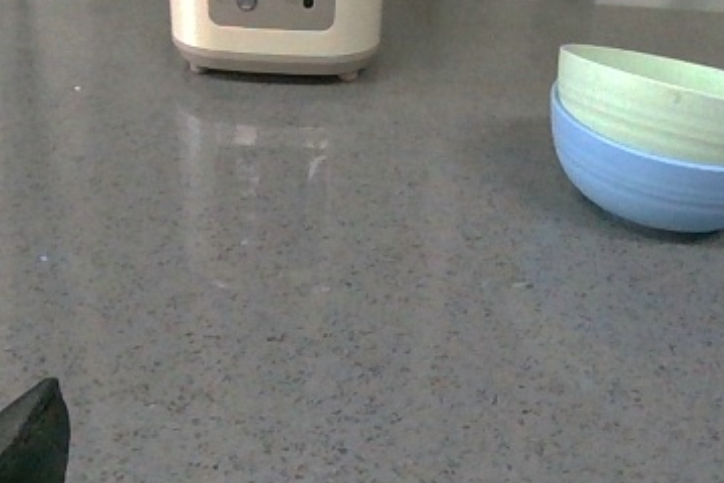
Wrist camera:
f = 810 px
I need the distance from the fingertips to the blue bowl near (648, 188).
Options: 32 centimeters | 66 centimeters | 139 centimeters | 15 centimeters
32 centimeters

